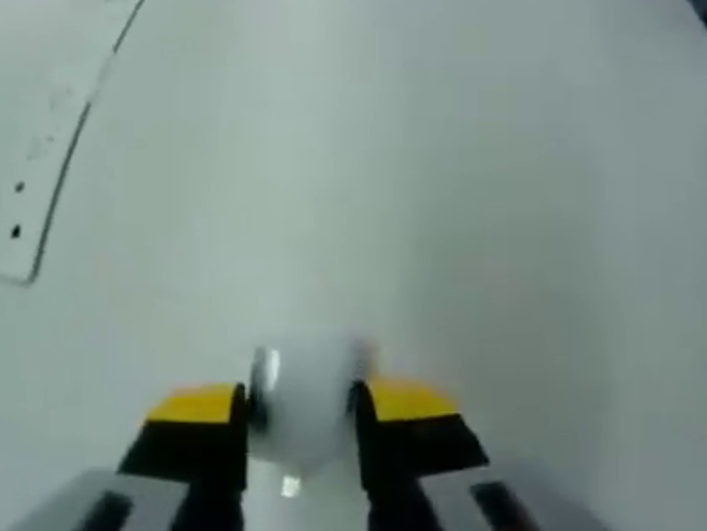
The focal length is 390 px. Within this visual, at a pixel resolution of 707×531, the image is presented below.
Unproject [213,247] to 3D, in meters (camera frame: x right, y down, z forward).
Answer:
(-0.067, -0.008, 0.175)

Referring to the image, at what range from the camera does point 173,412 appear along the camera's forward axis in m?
0.090

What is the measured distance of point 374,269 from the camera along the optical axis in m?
0.171

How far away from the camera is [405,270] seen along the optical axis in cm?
17.1

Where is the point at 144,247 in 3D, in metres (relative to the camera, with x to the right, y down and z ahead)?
(-0.107, -0.007, 0.176)

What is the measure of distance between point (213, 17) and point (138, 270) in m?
0.189

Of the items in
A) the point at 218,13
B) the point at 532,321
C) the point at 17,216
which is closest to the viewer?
the point at 532,321

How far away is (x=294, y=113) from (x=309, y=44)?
5.5cm

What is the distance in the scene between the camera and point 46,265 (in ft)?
0.575

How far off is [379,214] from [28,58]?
37.1cm

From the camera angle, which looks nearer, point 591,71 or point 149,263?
point 149,263

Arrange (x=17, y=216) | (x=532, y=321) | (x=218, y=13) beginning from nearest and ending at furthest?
(x=532, y=321)
(x=17, y=216)
(x=218, y=13)

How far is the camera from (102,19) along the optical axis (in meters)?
0.231

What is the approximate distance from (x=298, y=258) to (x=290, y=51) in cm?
13.1

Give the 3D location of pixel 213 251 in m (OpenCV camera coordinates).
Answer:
(-0.067, -0.006, 0.175)

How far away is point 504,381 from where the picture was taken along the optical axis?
0.515 feet

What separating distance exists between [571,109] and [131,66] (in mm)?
297

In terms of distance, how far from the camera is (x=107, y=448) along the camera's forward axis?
151 mm

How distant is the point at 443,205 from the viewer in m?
0.177

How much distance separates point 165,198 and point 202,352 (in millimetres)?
84

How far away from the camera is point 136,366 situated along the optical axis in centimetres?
16.1

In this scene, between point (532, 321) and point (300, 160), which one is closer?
point (532, 321)

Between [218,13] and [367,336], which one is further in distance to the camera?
[218,13]
